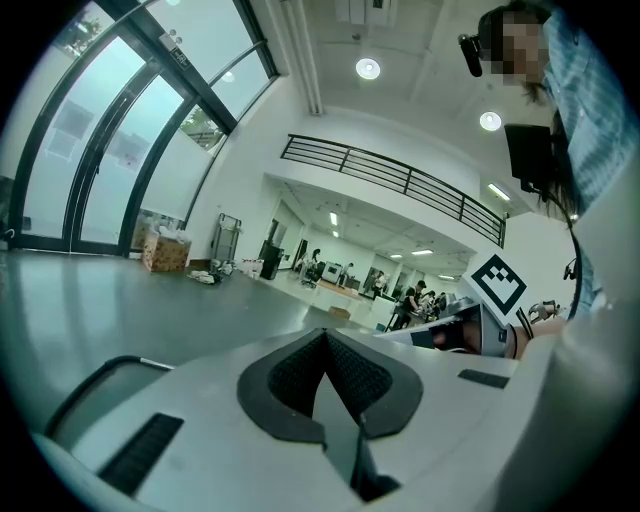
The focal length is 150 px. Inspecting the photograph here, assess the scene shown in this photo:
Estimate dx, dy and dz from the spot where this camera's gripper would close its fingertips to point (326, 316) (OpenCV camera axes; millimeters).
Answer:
(69, 1050, 2508)

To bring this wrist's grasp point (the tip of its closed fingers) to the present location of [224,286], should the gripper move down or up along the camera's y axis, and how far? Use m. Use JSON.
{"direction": "down", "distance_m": 0.439}

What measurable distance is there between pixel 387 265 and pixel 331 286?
4.631 m

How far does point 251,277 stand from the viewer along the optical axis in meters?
3.225

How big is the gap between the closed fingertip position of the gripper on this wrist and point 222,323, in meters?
1.658

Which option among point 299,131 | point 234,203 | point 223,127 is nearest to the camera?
point 223,127

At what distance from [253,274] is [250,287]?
74.6cm

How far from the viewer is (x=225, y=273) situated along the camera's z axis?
268.8 cm

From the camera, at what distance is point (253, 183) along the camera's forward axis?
3.004 meters

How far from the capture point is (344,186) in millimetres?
2926

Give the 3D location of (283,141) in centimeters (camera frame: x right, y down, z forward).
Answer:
(-96.9, -285.7, 320.8)

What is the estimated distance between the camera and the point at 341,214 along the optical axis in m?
4.453

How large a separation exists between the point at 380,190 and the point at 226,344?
11.127ft

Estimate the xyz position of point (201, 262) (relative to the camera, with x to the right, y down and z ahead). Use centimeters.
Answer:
(-223.7, 13.2, 237.5)

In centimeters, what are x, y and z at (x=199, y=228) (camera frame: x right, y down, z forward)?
(-209.7, -46.1, 215.7)

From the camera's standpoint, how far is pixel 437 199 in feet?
9.401

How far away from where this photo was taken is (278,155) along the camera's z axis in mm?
3309

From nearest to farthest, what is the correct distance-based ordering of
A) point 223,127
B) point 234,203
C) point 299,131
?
point 223,127
point 234,203
point 299,131

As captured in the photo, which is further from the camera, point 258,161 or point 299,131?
point 299,131

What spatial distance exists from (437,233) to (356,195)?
191.7 centimetres

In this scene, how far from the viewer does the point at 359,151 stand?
3.052 meters

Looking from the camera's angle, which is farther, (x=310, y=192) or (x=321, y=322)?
(x=310, y=192)

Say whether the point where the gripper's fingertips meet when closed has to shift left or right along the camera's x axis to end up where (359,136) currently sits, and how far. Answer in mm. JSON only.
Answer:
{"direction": "right", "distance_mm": 910}

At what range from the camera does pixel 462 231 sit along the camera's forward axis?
256.9 cm

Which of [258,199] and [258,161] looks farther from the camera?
[258,199]

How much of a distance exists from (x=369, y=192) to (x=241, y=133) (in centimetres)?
265.6

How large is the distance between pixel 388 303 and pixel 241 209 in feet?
18.241
